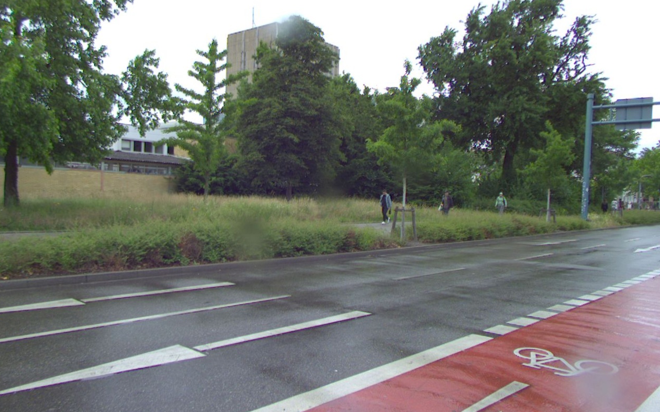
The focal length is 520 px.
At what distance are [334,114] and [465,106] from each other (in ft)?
62.6

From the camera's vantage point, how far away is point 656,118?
3236 centimetres

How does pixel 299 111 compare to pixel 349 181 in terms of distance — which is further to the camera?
pixel 349 181

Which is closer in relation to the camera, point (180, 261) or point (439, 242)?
point (180, 261)

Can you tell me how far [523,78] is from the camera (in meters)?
43.2

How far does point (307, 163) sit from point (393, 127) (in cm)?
1305

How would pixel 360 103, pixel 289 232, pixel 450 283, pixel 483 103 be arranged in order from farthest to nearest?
pixel 483 103 → pixel 360 103 → pixel 289 232 → pixel 450 283

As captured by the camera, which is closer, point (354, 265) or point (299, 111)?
point (354, 265)

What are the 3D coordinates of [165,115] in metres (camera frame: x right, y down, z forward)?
(-7.99, -4.24, 24.31)

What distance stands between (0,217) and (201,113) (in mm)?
11304

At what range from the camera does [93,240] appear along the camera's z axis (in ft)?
30.2

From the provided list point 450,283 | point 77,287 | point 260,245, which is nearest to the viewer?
point 77,287

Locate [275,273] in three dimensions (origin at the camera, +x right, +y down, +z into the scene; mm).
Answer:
(-1329, 1546, 12375)

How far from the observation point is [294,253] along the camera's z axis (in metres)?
13.1

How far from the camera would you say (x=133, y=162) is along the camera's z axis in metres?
32.3

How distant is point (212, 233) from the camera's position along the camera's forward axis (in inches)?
451

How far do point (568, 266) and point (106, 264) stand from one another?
34.9ft

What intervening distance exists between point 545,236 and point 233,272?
18751mm

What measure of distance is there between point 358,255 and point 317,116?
17.0 meters

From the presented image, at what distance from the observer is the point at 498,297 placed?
872cm

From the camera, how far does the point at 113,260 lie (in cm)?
944

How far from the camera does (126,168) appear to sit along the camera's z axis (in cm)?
3182

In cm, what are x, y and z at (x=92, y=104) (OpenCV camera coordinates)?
(-888, -366, 1841)
